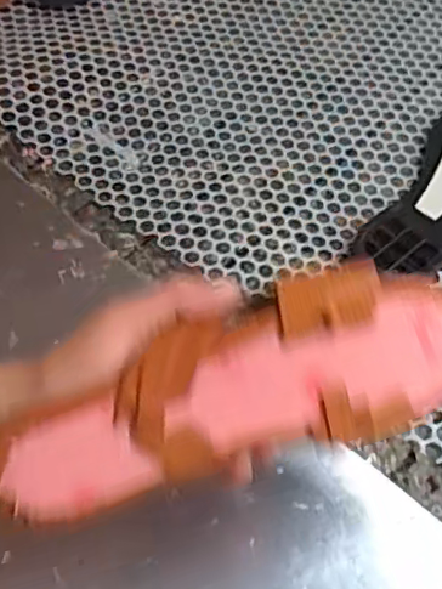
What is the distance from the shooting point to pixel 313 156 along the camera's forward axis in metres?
0.61

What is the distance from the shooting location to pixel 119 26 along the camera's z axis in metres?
0.72

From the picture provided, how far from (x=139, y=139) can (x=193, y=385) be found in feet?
1.23

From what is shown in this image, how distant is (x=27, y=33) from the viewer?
0.70 metres

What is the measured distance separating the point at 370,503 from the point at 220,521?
9.5 cm

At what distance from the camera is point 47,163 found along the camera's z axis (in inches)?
24.25

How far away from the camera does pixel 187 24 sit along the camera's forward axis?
2.401ft

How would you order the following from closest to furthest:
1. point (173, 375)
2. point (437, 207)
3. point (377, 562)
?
point (173, 375)
point (377, 562)
point (437, 207)

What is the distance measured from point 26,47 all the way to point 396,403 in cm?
54.7

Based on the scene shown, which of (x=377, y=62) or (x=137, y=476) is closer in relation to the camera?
(x=137, y=476)

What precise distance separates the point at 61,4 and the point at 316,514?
1.906 feet

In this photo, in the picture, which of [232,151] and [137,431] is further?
[232,151]

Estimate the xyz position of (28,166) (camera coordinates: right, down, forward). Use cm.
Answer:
(-17.1, -11.5, 61.7)

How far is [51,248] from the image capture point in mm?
545

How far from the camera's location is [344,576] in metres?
0.42

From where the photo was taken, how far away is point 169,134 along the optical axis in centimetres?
63.0

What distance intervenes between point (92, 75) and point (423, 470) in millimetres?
473

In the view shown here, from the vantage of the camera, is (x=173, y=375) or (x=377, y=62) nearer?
(x=173, y=375)

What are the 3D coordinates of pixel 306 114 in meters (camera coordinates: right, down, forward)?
(0.082, -0.173, 0.638)

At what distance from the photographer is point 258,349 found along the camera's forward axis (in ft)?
1.01

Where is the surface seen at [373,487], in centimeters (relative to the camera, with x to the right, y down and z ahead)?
(9.9, 12.3, 44.4)

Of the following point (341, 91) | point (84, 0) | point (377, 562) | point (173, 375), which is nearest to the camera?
point (173, 375)

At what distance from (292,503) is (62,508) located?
166 mm
